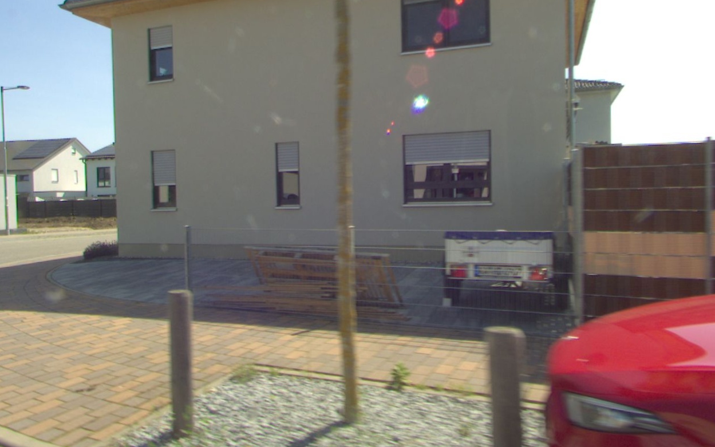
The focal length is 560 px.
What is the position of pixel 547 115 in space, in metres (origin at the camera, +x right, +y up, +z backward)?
(3.39, 1.86, -10.14)

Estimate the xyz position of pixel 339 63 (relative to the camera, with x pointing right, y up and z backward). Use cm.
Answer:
(-11, 96, -348)

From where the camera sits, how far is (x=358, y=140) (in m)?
11.3

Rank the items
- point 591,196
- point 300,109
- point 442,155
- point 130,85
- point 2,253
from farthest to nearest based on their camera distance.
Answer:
point 2,253 → point 130,85 → point 300,109 → point 442,155 → point 591,196

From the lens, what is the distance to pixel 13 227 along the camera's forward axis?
83.8 ft

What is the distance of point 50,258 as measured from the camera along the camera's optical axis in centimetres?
1500

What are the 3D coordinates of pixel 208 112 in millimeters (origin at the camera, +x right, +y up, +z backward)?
(-3321, 2378, -12381)

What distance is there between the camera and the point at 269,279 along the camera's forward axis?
7221mm

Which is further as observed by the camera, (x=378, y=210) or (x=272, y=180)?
(x=272, y=180)

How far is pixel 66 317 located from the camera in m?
7.16

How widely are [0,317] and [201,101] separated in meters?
6.58

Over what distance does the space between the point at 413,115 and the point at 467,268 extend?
17.0ft

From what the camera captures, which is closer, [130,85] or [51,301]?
[51,301]

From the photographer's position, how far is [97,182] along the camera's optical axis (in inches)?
2275

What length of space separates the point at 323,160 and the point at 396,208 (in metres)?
1.82

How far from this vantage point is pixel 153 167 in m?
13.0

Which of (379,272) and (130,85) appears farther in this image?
(130,85)

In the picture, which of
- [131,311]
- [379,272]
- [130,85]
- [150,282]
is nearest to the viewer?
[379,272]

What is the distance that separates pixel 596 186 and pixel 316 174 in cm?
691

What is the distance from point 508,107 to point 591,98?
59.3 ft

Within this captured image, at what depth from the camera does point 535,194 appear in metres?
10.3

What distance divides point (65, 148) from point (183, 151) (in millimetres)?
58771

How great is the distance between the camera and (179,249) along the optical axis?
505 inches
